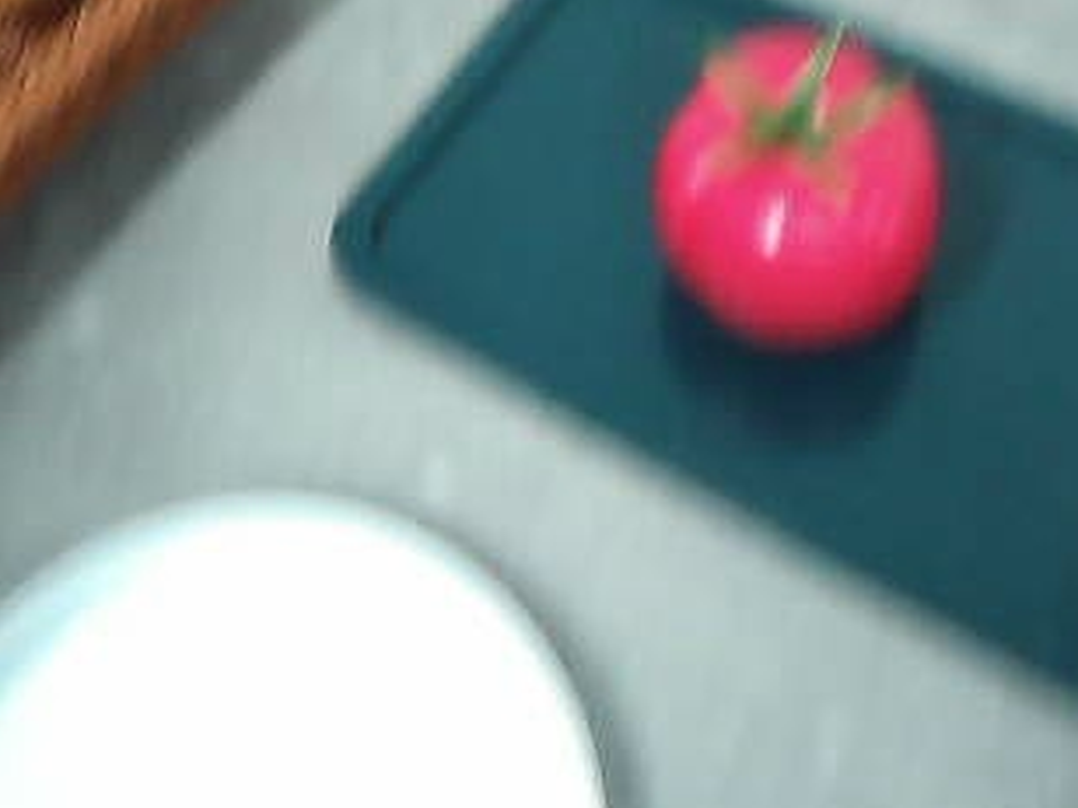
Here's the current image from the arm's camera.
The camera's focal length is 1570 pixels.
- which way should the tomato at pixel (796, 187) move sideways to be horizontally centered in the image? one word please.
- Left.
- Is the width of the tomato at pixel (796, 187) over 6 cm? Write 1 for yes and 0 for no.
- 1
